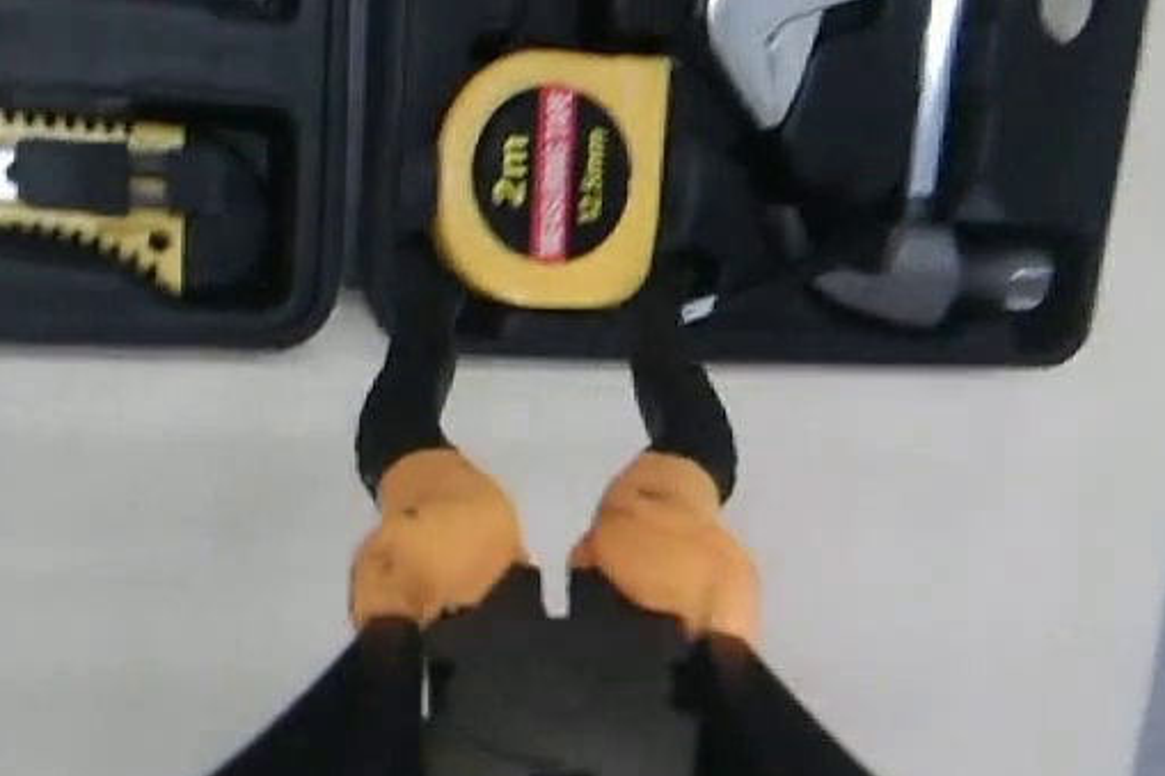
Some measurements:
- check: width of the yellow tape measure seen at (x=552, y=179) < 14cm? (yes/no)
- Yes
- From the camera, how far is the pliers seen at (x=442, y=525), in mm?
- About 122mm
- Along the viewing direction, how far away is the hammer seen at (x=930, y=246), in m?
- About 0.306m
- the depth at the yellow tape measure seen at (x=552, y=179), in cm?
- About 26.8cm
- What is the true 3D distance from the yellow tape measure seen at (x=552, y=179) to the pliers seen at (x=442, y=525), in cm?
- About 16.2cm
